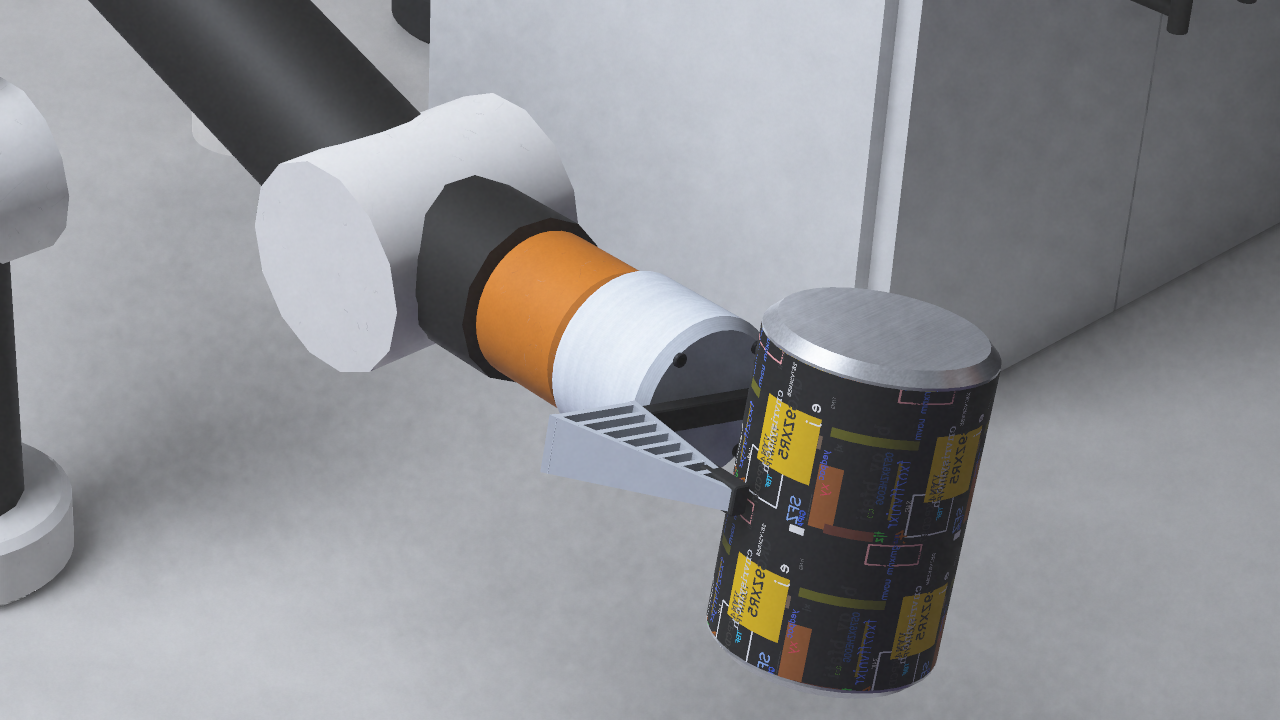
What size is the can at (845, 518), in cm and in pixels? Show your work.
True span ≈ 12.7 cm
Endpoints: (811, 693), (891, 293)
Apparent span = √((891 - 811)² + (693 - 293)²) = 408 px
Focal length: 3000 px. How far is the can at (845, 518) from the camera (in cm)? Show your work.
Depth = focal length × true span / apparent span = 3000 × 12.7 / 408 = 93.4 cm
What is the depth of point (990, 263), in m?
1.549
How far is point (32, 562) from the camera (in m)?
1.379
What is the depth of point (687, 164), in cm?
155.3
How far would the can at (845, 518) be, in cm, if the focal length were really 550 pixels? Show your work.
Depth = focal length × true span / apparent span = 550 × 12.7 / 408 = 17.1 cm
